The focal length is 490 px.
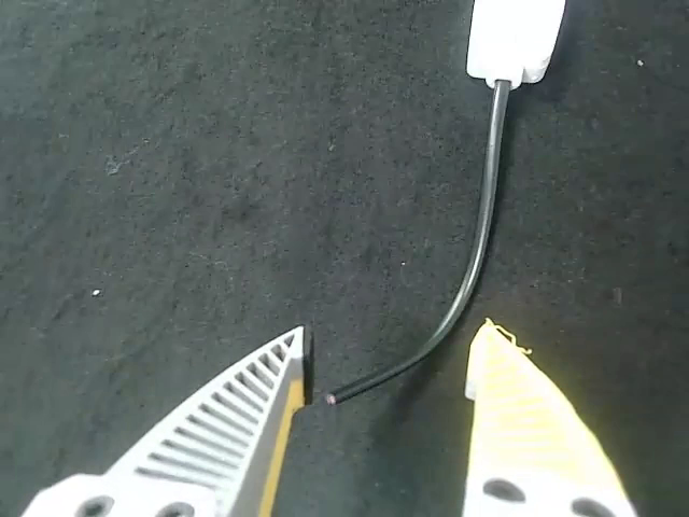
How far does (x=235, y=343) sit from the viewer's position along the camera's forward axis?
0.556 ft

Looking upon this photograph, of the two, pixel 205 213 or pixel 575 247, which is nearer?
pixel 575 247

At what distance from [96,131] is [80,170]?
1.8 centimetres

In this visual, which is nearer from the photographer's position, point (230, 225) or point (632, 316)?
point (632, 316)

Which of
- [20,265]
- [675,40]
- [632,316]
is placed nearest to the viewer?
[632,316]

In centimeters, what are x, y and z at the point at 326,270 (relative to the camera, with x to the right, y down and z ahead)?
(-0.2, 0.7, 17.1)

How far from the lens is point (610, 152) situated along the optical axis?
6.51 inches

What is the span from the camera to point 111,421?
0.170 metres

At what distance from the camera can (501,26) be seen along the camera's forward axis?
0.166 metres

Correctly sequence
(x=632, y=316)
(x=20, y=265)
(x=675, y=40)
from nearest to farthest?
(x=632, y=316) → (x=675, y=40) → (x=20, y=265)

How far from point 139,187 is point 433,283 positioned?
0.388 ft

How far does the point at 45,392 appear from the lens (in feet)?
0.579

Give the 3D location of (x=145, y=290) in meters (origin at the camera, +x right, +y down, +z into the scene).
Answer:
(-0.069, 0.014, 0.180)

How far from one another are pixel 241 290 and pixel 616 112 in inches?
5.65

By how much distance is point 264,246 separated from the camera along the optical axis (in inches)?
6.98

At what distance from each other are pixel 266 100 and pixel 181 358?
103 millimetres

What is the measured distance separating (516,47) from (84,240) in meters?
0.172

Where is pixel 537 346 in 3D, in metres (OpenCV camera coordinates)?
(0.064, 0.030, 0.153)

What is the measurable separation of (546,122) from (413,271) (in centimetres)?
7.0

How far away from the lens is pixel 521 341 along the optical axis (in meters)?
0.154

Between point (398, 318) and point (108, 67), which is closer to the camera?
point (398, 318)

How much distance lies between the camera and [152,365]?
173 millimetres

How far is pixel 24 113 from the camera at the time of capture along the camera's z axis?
8.33 inches
